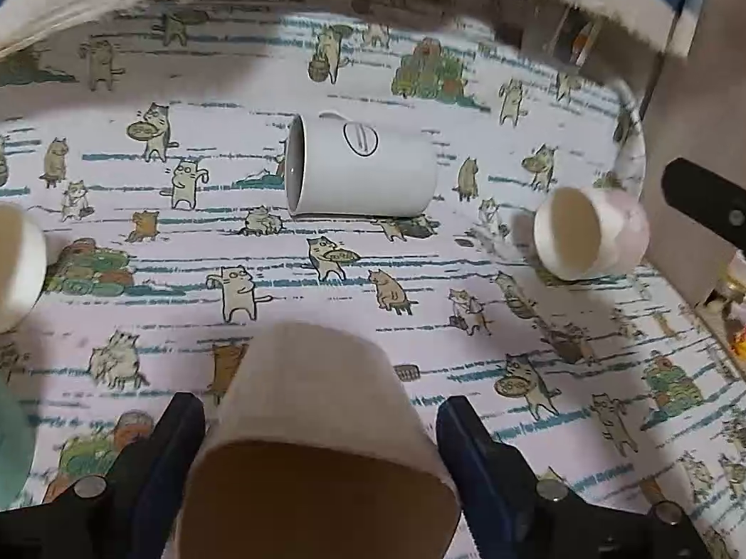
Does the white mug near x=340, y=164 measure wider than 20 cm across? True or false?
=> False.
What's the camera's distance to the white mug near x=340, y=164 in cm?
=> 30.8 cm.
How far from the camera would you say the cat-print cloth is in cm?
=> 33.9 cm.
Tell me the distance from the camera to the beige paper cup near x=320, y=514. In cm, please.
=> 8.3 cm.
